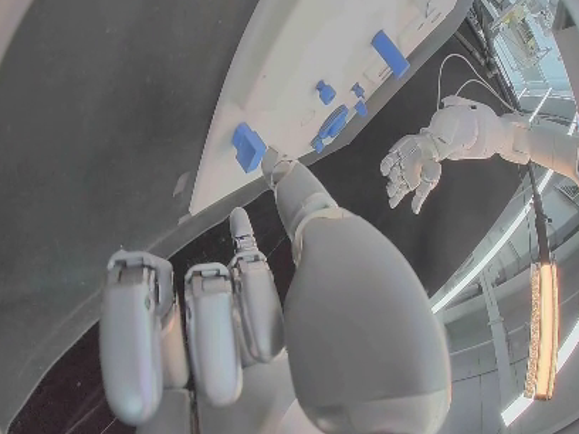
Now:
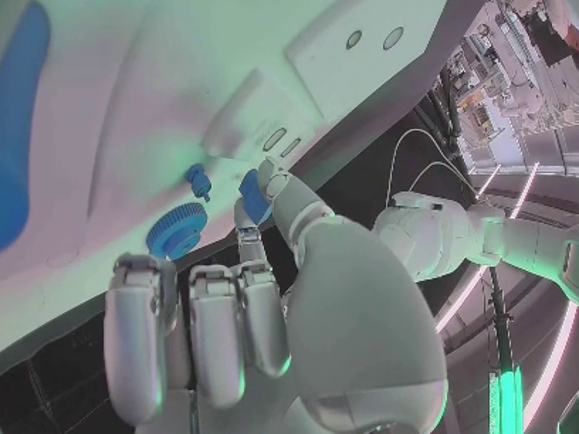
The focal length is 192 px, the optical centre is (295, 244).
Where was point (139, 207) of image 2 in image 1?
[331, 101]
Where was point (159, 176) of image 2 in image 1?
[344, 86]
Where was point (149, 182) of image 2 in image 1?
[341, 88]
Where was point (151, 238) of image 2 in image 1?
[322, 123]
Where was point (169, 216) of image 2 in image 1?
[333, 110]
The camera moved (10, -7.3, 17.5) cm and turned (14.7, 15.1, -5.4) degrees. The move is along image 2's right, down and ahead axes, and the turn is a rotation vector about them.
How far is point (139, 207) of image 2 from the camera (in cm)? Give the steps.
Match in image 1: (331, 101)
Lens distortion: too large to triangulate
Estimated depth ≈ 10.5 cm
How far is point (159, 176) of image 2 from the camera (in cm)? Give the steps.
Match in image 1: (344, 86)
Lens distortion: too large to triangulate
Estimated depth ≈ 10.0 cm
